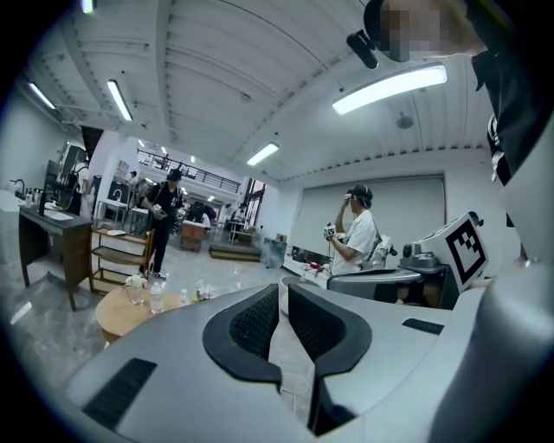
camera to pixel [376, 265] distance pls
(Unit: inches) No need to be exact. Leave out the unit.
32

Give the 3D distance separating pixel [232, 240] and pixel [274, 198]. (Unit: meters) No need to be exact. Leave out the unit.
2.15

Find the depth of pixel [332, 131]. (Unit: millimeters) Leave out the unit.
1831

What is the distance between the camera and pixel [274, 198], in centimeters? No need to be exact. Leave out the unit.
486

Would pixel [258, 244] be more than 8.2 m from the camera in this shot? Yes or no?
No.

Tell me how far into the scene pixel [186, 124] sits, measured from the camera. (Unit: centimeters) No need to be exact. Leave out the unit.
213

